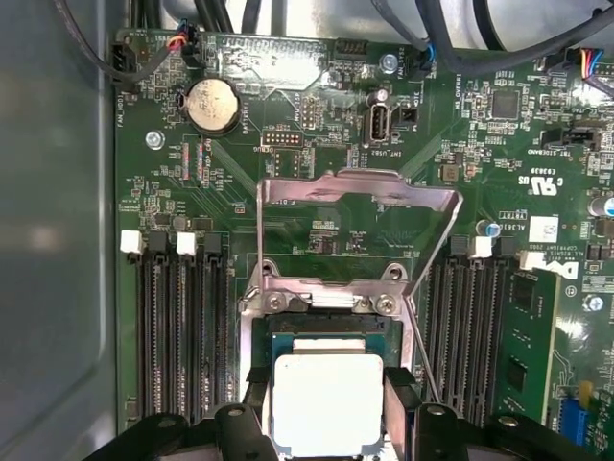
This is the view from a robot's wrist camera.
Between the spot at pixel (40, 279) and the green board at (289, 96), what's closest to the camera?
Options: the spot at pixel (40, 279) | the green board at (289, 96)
the spot at pixel (40, 279)
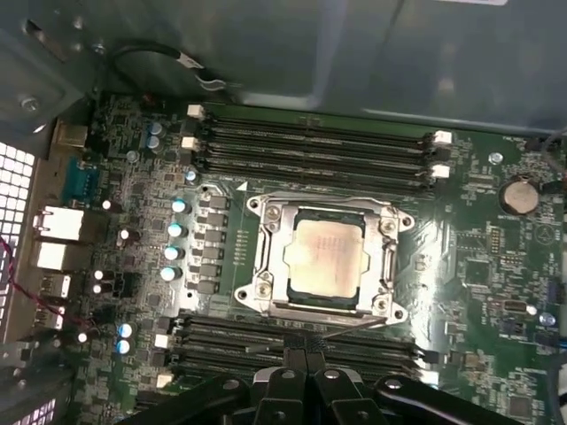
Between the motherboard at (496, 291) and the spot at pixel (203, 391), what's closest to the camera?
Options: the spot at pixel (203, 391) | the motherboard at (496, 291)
the spot at pixel (203, 391)
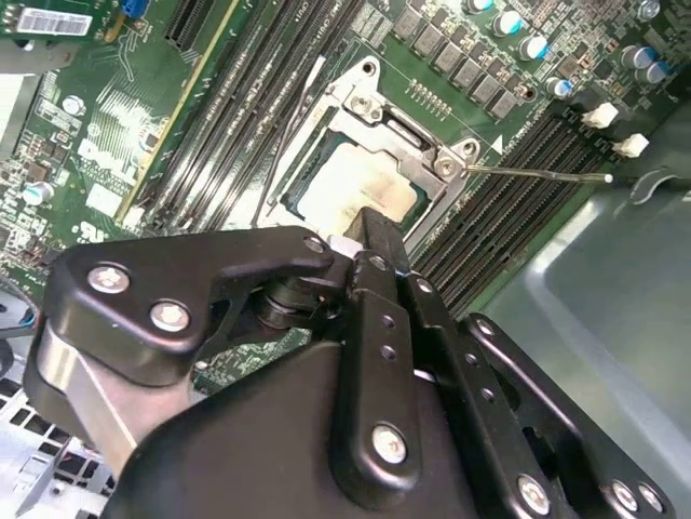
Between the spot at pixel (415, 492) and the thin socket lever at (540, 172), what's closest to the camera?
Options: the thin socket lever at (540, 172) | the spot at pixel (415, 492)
the spot at pixel (415, 492)
